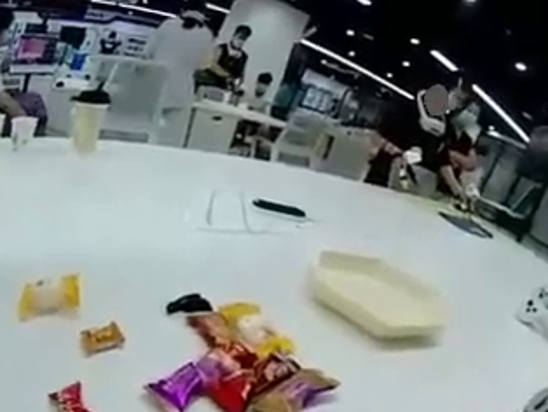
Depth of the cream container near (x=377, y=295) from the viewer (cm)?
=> 54.2 centimetres
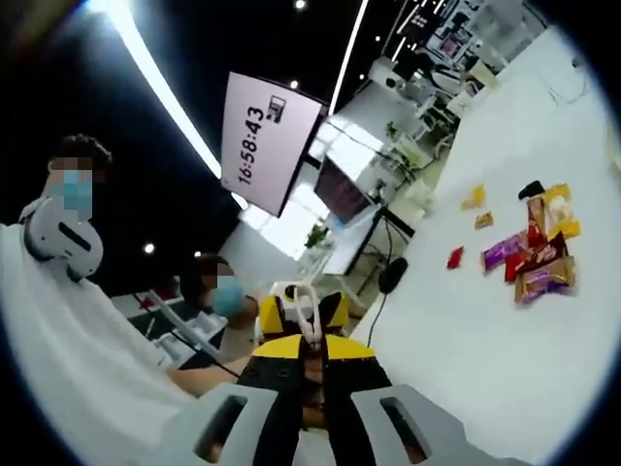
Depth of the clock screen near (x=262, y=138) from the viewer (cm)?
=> 63.4 centimetres
